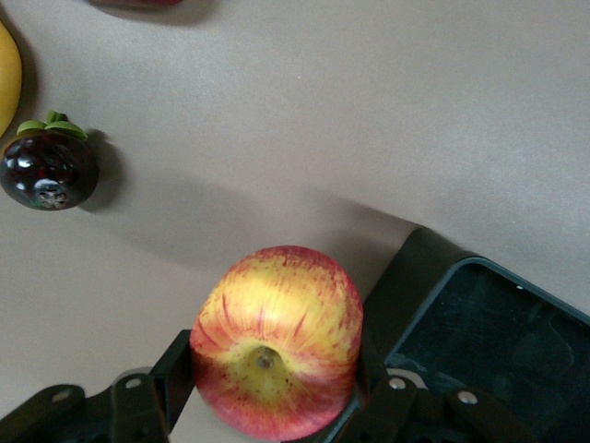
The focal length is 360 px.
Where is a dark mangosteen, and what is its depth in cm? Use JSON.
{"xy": [48, 169], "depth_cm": 23.7}
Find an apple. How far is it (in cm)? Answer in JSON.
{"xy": [277, 342], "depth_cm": 12.5}
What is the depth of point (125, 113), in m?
0.273
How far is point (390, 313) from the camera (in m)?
0.224
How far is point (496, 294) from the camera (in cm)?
28.4
